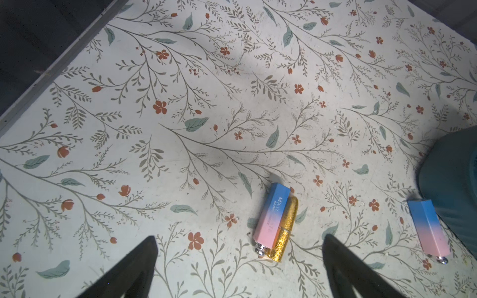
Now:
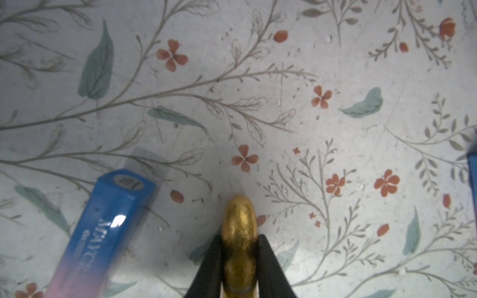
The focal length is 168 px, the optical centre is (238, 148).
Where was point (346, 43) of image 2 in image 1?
[353, 146]
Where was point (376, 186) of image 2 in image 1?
[369, 205]
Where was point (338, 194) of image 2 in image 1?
[354, 205]
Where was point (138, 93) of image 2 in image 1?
[284, 149]
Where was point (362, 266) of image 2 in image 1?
[367, 245]
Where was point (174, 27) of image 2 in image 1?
[298, 131]
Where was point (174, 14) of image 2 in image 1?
[298, 127]
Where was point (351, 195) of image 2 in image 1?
[359, 206]
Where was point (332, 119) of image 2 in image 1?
[350, 172]
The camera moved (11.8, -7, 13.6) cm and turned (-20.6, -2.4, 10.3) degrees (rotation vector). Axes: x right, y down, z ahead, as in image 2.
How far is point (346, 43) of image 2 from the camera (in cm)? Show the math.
In image 1: (353, 146)
Lens distortion: small, but non-square pixels can throw off triangulation
Estimated depth ≈ 9.4 cm
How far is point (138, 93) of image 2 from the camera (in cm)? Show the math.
In image 1: (284, 149)
Lens distortion: small
Corrected for the turn = (284, 149) rotated by (20.6, 2.4, -10.3) degrees = (289, 76)
Disparity in x = 289 - 138 = 151 px
Pixels from centre = 289 - 238 = 51 px
Depth = (focal length × move right - pixels from centre × move ahead) / disparity = (168 × 11.8 - 51 × 13.6) / 151 = (1982.4 - 693.6) / 151 = 1288.8 / 151 = 8.5 cm
